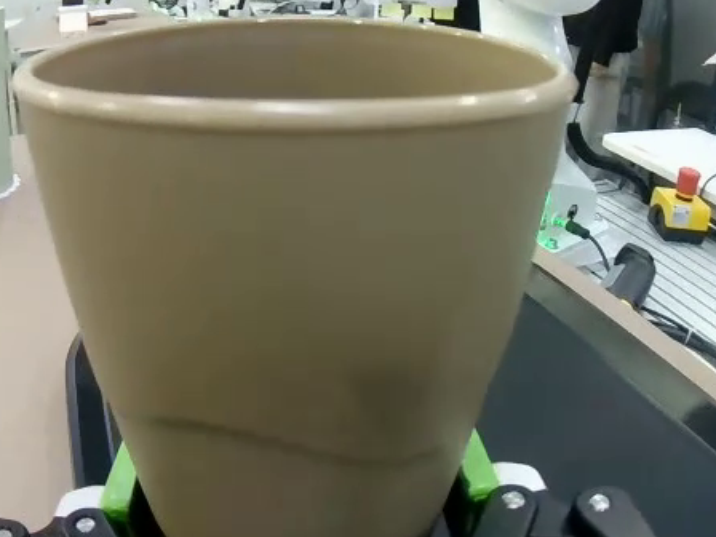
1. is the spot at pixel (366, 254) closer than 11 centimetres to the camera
Yes
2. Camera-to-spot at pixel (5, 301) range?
28.9 centimetres
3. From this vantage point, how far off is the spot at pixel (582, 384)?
26.1 centimetres
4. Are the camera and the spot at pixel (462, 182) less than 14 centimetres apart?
Yes
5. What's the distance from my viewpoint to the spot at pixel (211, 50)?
10.2 centimetres
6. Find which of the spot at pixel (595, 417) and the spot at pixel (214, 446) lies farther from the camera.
The spot at pixel (595, 417)
